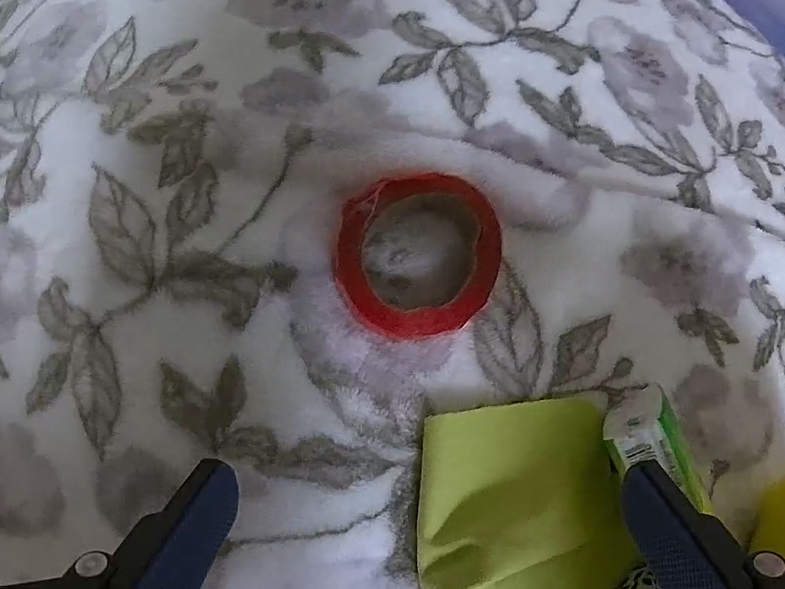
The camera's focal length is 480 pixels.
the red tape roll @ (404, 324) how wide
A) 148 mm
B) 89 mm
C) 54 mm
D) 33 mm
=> C) 54 mm
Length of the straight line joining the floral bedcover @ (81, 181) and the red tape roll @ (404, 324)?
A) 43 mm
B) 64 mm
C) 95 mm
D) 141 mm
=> D) 141 mm
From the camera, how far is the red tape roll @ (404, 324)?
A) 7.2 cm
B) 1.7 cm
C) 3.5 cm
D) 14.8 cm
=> D) 14.8 cm
